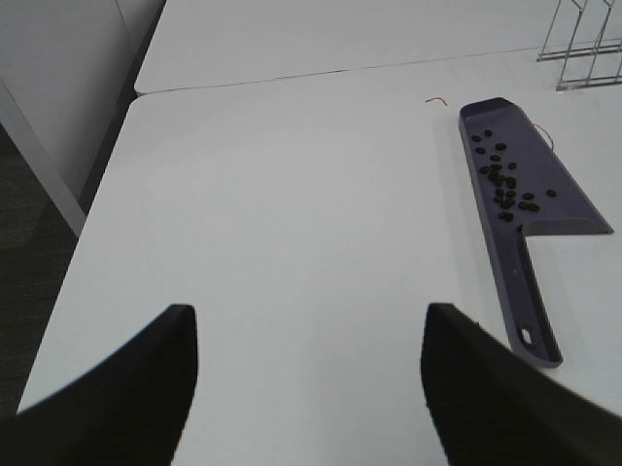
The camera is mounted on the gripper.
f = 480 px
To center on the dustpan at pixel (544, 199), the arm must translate right.
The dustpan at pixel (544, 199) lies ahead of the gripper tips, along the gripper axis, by 13.1 inches.
